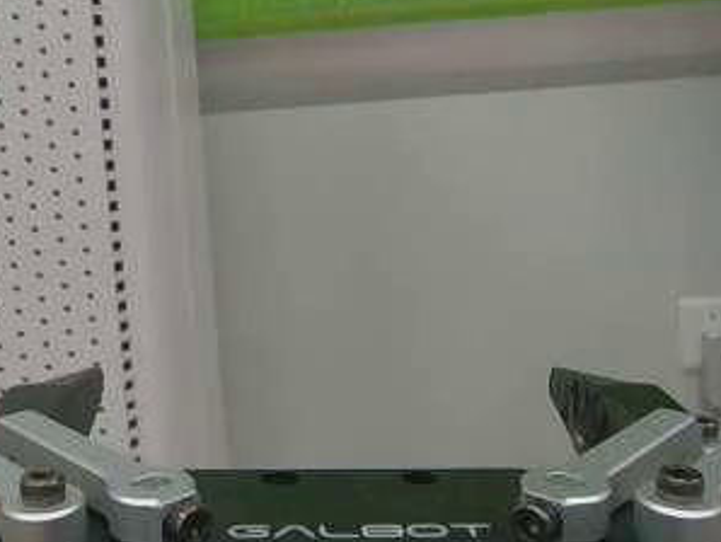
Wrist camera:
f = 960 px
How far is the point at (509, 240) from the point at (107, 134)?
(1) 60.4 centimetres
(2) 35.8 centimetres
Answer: 1
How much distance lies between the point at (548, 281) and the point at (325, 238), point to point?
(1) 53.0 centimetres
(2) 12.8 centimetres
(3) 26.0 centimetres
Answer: 3
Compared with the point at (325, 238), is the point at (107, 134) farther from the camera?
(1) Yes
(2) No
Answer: 2
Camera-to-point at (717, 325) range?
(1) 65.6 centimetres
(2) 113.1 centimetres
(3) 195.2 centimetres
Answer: 2
